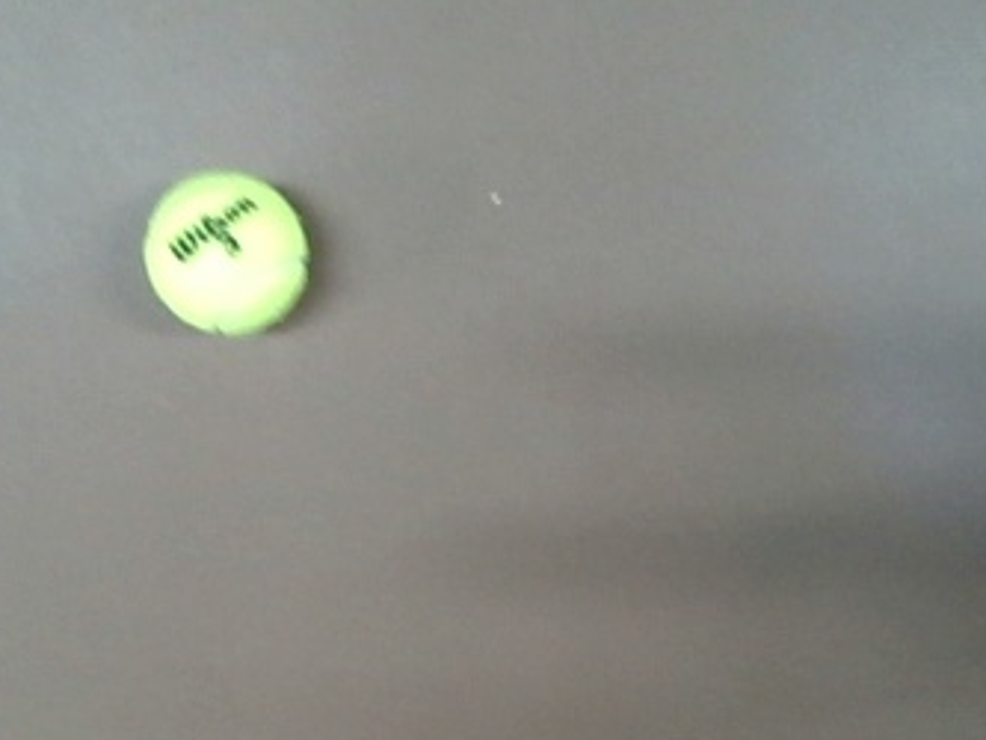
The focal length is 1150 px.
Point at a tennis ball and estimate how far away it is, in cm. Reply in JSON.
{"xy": [223, 247], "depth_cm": 46.8}
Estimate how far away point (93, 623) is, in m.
0.572
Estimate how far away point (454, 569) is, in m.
0.565
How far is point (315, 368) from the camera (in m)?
0.542
